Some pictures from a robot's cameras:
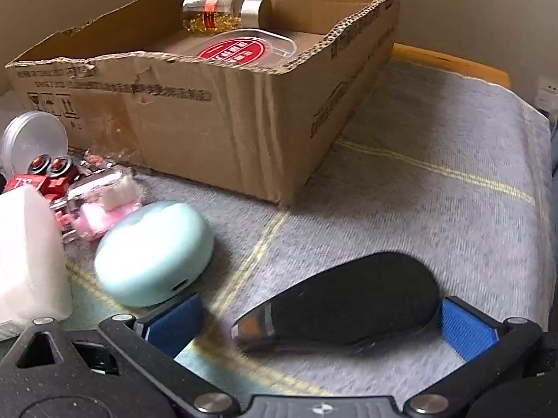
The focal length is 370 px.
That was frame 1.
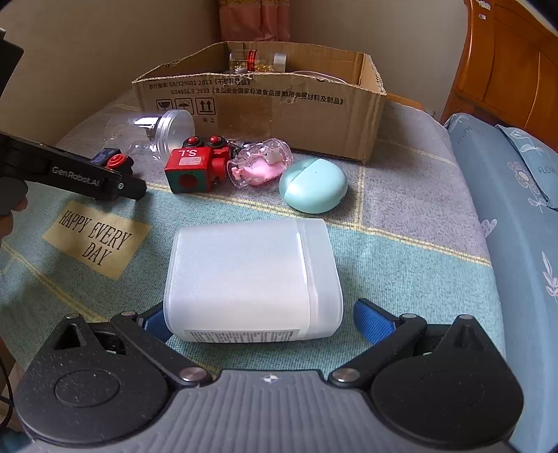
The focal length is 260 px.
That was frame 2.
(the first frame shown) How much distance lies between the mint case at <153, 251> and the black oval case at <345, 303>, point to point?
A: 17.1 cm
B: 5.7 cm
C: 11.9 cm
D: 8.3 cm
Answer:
D
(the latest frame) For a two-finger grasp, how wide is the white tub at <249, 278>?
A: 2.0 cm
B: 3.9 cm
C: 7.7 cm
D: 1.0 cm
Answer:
C
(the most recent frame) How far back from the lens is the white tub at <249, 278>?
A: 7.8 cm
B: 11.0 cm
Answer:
B
